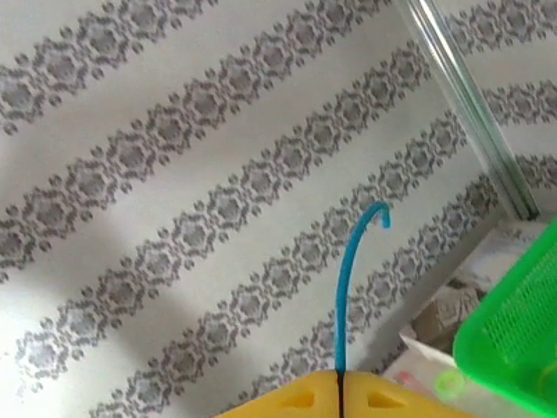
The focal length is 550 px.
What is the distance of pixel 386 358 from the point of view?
861 mm

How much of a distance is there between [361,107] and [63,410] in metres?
0.59

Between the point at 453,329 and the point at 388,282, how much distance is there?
0.17m

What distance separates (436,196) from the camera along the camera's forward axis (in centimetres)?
90.4

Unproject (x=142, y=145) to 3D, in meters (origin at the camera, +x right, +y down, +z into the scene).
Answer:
(-0.175, -0.083, 0.727)

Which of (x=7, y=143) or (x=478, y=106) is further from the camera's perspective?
(x=478, y=106)

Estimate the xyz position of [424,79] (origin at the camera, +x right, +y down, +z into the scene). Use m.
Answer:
(0.237, -0.210, 0.865)

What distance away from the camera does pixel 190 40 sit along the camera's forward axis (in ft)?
2.40

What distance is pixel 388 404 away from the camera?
3.10 inches

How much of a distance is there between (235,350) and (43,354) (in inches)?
9.82

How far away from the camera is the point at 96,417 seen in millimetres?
752

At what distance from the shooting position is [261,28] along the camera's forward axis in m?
0.76

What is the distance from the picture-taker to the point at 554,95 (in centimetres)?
73.9

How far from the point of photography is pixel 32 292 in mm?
706

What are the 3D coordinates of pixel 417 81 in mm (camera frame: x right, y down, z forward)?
(225, -207, 861)

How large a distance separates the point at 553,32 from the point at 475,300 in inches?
15.04

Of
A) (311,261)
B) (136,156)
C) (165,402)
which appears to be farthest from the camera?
(311,261)

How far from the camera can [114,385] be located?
755 mm

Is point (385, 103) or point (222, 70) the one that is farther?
point (385, 103)

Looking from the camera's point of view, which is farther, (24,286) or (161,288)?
(161,288)

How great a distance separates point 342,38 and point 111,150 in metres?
0.37

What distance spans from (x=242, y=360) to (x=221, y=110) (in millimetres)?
362

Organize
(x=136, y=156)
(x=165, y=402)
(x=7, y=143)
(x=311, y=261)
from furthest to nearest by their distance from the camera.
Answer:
(x=311, y=261), (x=165, y=402), (x=136, y=156), (x=7, y=143)
